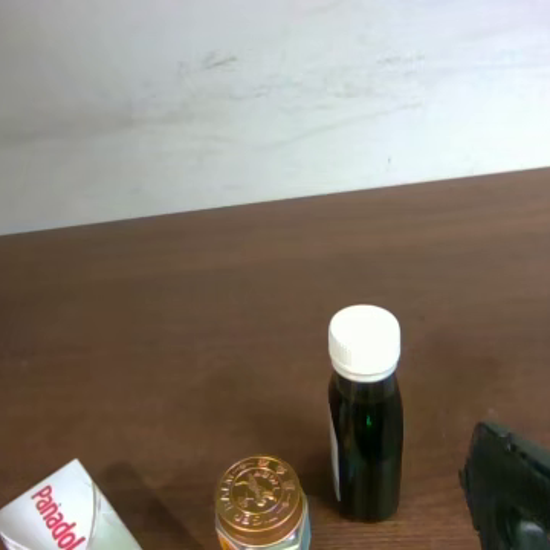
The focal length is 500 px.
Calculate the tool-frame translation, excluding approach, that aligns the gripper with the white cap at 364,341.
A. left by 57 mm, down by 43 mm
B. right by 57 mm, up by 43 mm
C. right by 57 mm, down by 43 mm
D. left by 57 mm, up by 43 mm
C
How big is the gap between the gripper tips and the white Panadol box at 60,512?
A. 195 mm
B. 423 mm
A
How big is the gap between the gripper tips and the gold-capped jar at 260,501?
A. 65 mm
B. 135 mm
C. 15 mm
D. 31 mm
B
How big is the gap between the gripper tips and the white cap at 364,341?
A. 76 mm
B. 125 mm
B
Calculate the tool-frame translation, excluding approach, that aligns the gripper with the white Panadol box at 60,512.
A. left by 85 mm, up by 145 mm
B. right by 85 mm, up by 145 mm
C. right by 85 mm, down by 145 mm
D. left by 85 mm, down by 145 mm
D
